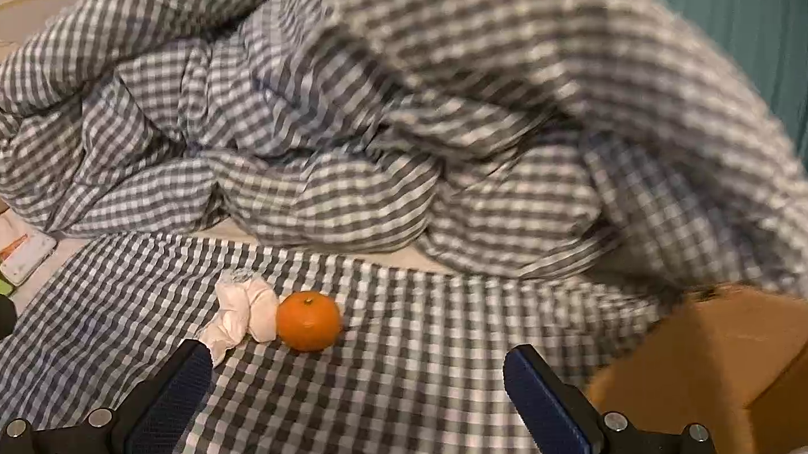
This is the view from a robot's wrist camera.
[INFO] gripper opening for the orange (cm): 5.4
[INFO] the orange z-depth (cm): 28.1
